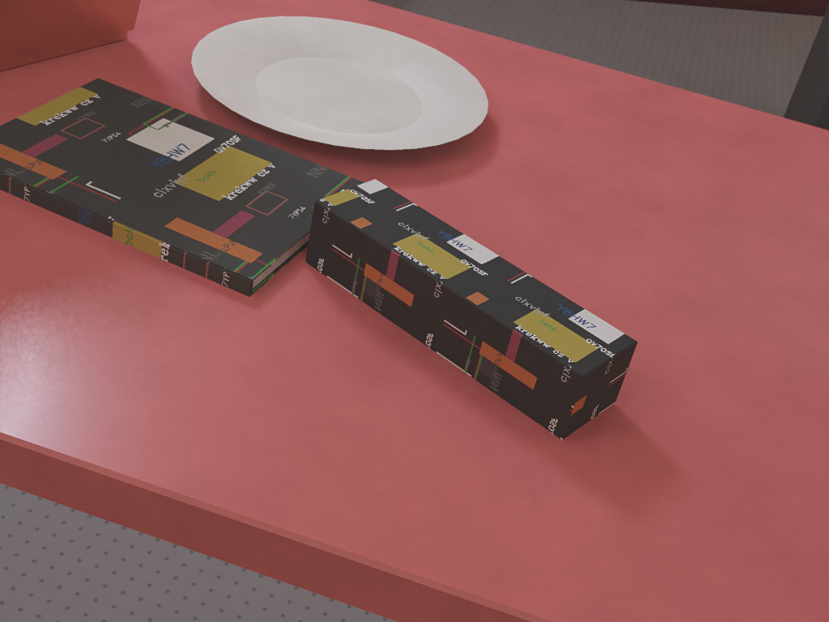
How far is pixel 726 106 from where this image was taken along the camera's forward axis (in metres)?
0.935

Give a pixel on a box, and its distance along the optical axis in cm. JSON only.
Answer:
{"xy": [470, 306], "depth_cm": 56.3}

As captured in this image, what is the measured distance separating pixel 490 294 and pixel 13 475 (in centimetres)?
23.6

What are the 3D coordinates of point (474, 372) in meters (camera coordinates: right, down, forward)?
(0.030, 0.031, 0.576)

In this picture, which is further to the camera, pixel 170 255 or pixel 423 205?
pixel 423 205

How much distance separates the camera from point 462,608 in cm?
46.7

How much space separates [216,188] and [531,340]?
222 mm

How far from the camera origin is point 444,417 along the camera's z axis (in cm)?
55.1

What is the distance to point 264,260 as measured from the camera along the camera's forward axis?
2.007 ft

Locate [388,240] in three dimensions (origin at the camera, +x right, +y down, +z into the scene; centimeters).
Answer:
(-1.3, -3.6, 59.4)

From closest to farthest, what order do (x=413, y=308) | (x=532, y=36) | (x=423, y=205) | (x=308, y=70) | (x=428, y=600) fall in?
1. (x=428, y=600)
2. (x=413, y=308)
3. (x=423, y=205)
4. (x=308, y=70)
5. (x=532, y=36)

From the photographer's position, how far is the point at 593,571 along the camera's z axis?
0.486 m

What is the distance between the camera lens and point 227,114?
30.02 inches

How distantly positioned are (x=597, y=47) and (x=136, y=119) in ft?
9.157

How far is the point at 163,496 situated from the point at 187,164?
0.259 meters

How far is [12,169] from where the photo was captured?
0.639 metres

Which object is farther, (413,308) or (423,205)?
(423,205)

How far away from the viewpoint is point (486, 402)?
565 millimetres
